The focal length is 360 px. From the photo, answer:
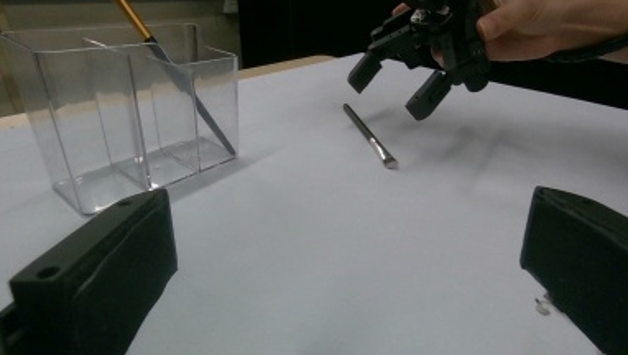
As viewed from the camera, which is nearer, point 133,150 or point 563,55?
point 133,150

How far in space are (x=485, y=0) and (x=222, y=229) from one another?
0.301 metres

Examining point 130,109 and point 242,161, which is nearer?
point 130,109

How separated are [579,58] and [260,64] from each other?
4.524ft

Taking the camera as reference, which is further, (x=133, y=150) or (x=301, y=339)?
(x=133, y=150)

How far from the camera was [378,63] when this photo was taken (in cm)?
38.0

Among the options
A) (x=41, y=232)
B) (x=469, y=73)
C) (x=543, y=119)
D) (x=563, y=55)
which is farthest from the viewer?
(x=543, y=119)

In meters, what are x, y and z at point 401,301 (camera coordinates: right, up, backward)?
(0.046, -0.065, -0.188)

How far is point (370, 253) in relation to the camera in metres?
0.217

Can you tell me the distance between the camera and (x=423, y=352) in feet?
0.535

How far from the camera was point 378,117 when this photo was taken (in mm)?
425

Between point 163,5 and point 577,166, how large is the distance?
1670 mm

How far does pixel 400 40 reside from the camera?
35.8cm

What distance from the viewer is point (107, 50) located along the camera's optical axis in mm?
192

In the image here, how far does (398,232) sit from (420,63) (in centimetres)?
22.7

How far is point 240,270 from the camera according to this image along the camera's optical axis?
19.7 cm

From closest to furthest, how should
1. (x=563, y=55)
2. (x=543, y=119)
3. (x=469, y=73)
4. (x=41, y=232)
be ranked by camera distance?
(x=41, y=232) → (x=469, y=73) → (x=563, y=55) → (x=543, y=119)

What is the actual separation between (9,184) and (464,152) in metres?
0.384

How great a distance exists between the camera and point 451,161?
33.7cm

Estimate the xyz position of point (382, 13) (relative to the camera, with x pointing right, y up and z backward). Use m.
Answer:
(0.260, 0.624, -1.355)

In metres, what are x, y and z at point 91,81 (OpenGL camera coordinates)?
(-0.122, 0.053, -0.193)

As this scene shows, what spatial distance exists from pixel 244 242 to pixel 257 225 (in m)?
0.018

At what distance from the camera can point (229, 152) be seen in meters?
0.298
